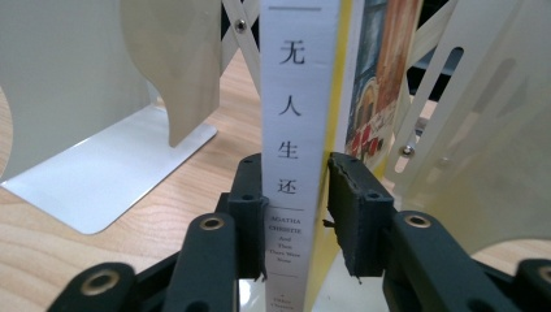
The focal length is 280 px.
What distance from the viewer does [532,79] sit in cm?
14.8

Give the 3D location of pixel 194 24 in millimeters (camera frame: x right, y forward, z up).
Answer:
(-57, 198, 93)

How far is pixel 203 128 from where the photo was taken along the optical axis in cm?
26.1

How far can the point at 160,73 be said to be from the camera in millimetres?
186

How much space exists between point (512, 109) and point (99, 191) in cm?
26.1

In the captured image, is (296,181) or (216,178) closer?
(296,181)

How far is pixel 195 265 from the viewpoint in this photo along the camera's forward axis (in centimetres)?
5.3

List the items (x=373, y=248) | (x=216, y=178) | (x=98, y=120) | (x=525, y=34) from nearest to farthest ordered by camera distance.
(x=373, y=248)
(x=525, y=34)
(x=216, y=178)
(x=98, y=120)

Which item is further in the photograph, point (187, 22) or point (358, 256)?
point (187, 22)

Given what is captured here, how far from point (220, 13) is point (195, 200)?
0.142 metres

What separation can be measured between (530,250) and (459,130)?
0.349ft

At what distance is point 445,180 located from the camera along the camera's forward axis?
19.6 cm

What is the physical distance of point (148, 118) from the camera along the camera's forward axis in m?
0.264

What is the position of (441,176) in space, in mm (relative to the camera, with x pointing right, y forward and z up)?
(117, 197, -14)

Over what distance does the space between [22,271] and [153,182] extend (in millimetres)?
83

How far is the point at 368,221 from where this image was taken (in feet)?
0.228

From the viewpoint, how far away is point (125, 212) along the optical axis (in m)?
0.182

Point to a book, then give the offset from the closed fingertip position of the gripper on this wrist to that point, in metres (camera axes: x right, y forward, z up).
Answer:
(299, 98), offset (-0.003, -0.050, 0.019)
